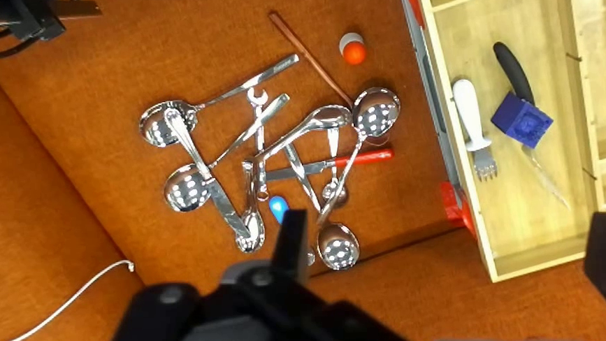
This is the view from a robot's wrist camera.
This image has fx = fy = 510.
Q: Please report the distance between the lens and the blue block seen at 523,120. Round it. Write numbers in words.
A: fifty-one centimetres
Q: The spot at pixel 316,172 closer than the white-handled fork seen at 467,105?
A: no
Q: Can you tell if the spot at pixel 546,241 is more than 86 centimetres away from the camera?
A: no
Q: distance the spot at pixel 546,241 and the blue block seen at 523,120
Round it. Write numbers in words.
A: twenty centimetres
Q: What distance is the spot at pixel 314,45 from the camera at? Round it. Write numbers in words.
A: sixty-six centimetres
Q: Tell me the distance between the white-handled fork seen at 467,105 and the spot at pixel 314,45. Round it. Write numbers in words.
A: twenty-two centimetres
Q: Is the camera more than 100 centimetres away from the spot at pixel 381,205?
A: no
Q: What distance is the spot at pixel 303,179 from the camera at? Round it. Write numbers in words.
A: seventy-four centimetres
